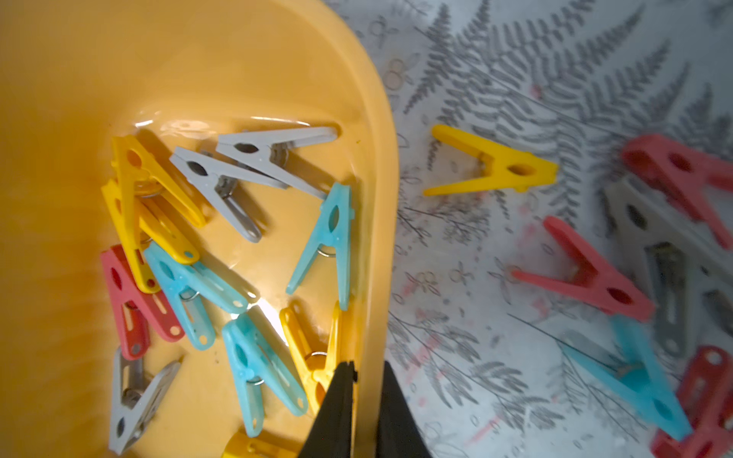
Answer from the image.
Project the fingertip-to-yellow clothespin seen at column 515, row 169 vector onto the approach axis: how long is it in inches?
2
After going 3.4in forward, am I still short of the red clothespin seen at column 146, row 309? True or false?
False.
The red clothespin seen at column 146, row 309, left or right of the fingertips, and how much in inches? Use signs: + is right.
-4
How far away from the viewer does the teal clothespin seen at column 255, row 365 sit in inches?
5
For the next grasp on the yellow clothespin seen at column 515, row 169, shift left or shift right?
right
Is the teal clothespin seen at column 255, row 365 right of the gripper or left of it?
left
